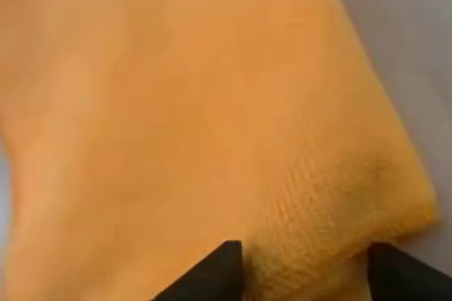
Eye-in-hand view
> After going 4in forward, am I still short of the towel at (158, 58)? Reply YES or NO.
NO.
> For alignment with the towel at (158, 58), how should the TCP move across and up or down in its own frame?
Left 2.0in and up 1.7in.
